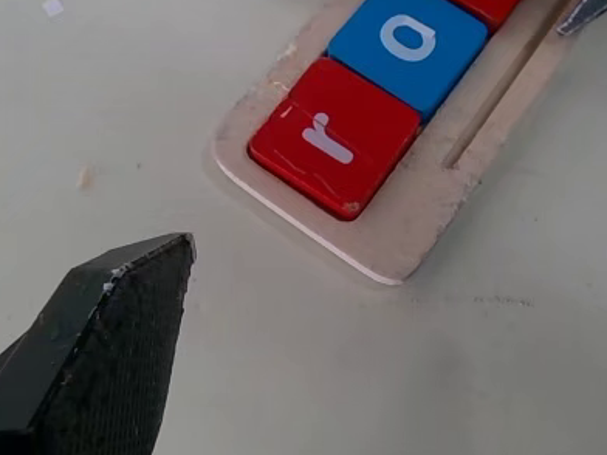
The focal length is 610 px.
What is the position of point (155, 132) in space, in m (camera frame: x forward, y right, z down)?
(0.153, -0.036, -0.024)

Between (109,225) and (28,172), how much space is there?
0.079ft

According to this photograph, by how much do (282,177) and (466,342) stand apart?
0.058 metres

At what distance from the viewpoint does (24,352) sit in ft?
0.222

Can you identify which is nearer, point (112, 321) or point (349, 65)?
point (112, 321)

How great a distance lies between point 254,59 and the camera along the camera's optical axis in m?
0.159

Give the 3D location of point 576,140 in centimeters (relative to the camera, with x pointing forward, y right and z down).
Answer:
(15.0, 7.0, -2.2)

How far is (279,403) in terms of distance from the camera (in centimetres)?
13.4

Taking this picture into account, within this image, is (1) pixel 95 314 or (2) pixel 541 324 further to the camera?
(2) pixel 541 324

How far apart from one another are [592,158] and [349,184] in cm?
6.3

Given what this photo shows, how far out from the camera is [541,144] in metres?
0.150

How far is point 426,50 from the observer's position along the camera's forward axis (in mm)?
151

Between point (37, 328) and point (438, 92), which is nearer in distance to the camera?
point (37, 328)

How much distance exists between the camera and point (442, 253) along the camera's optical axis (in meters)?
0.143

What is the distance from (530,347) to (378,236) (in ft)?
0.141

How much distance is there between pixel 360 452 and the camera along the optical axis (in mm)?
131

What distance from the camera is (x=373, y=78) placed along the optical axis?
14.9 centimetres

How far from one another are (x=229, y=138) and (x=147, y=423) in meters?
0.082

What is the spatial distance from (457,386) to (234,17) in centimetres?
10.9

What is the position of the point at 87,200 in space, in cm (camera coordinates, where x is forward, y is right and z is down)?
(14.8, -5.1, -0.7)

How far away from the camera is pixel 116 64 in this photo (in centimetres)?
15.8
